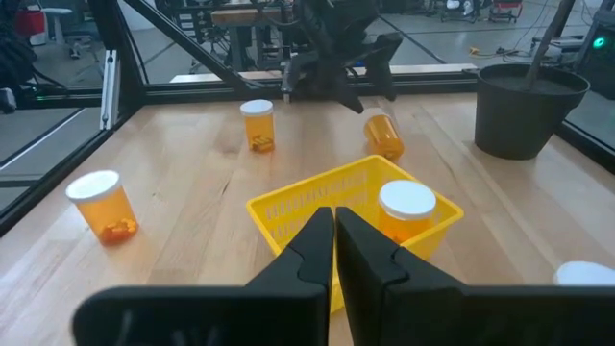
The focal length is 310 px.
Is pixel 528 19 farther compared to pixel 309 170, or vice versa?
pixel 528 19

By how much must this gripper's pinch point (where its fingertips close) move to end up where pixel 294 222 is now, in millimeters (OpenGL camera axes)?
(-22, -31, -198)

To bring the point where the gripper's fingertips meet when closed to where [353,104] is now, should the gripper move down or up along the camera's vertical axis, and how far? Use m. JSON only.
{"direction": "up", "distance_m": 0.112}

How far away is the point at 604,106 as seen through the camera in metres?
2.468

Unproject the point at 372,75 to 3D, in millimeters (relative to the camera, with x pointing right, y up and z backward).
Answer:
(100, 146, -468)

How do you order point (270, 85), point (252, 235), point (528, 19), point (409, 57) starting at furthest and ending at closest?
point (528, 19) > point (409, 57) > point (270, 85) > point (252, 235)

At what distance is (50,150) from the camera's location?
218.3 centimetres

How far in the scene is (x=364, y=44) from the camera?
0.439 meters

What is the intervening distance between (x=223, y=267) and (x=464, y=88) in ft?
1.903

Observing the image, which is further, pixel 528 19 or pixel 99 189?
pixel 528 19

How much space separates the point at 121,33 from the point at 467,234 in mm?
652

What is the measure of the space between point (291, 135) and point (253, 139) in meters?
0.077

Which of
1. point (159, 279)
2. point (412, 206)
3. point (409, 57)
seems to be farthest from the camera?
point (409, 57)

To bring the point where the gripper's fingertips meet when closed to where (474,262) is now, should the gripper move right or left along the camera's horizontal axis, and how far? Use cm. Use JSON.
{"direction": "right", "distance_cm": 14.5}

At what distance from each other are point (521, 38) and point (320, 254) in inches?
189.59

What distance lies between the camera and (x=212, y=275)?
0.288 metres

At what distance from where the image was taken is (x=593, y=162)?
0.408m

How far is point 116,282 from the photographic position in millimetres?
285

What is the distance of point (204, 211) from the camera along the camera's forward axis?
361 millimetres

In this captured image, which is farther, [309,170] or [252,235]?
[309,170]

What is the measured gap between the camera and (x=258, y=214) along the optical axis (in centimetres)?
28.5

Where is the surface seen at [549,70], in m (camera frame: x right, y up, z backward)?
(0.329, 0.138, -0.418)

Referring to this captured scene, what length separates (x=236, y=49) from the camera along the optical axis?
1.871 m

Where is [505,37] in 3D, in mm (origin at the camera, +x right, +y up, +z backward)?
(2493, 1674, -3852)

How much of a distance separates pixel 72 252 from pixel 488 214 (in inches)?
17.35

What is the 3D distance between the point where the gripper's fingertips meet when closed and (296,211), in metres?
0.199

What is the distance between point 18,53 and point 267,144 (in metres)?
0.588
